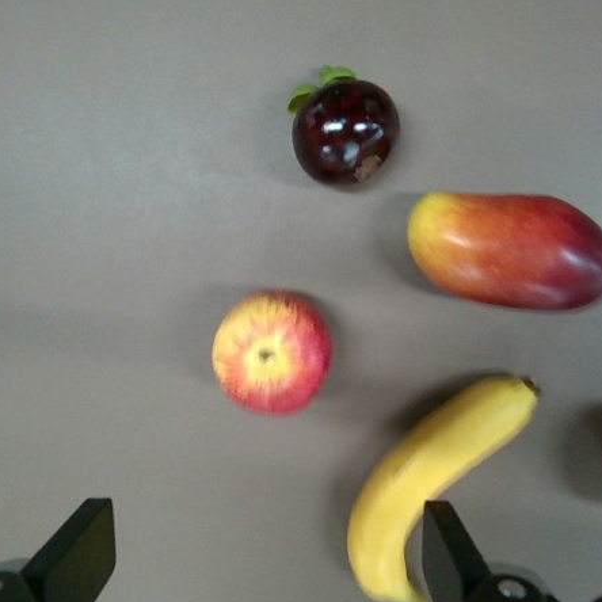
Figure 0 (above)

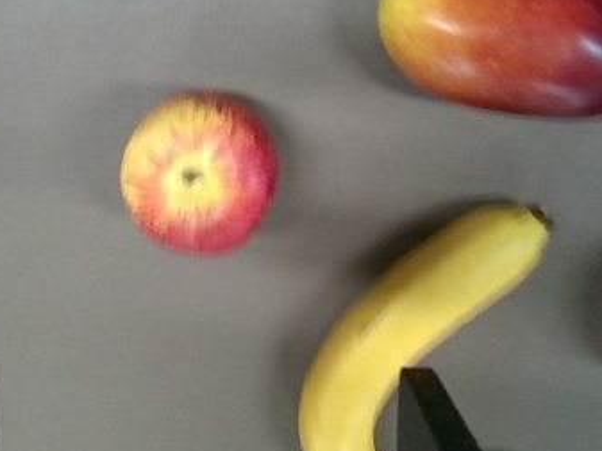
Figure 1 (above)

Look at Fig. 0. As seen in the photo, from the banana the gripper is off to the left.
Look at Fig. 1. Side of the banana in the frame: right.
